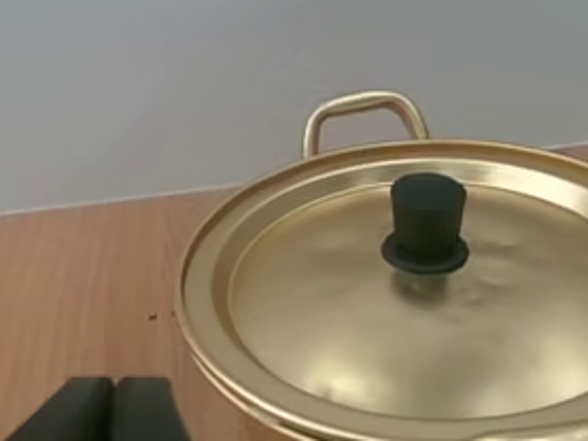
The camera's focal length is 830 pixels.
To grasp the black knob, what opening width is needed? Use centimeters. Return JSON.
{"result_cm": 2.1}
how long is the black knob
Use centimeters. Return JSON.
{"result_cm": 3.2}
